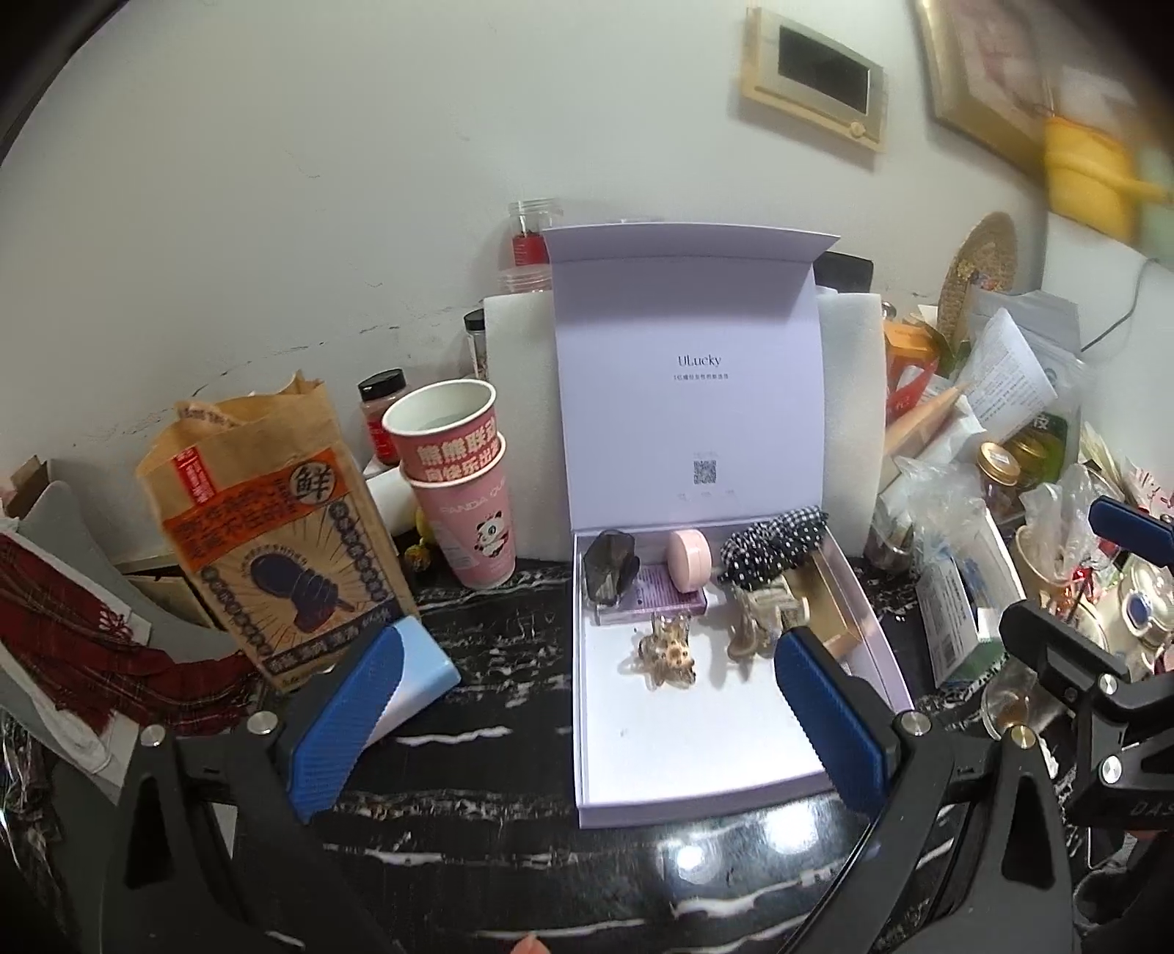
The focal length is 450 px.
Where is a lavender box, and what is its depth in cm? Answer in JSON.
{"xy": [734, 793], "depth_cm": 20.4}
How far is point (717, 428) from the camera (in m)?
0.353
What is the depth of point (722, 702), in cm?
29.9
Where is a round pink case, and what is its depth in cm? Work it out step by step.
Pixel: (688, 562)
Edges: (683, 530), (694, 590)
Apparent span = √((694 − 683)² + (590 − 530)²) = 61 px
Physical span ≈ 4.9 cm
Depth = focal length × physical span / apparent span = 450 × 4.9 / 61 = 36.1 cm
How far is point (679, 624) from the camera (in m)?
0.321
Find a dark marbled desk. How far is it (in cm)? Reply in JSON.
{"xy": [478, 771], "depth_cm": 27.2}
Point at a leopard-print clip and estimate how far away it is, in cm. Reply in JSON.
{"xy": [666, 652], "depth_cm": 31.1}
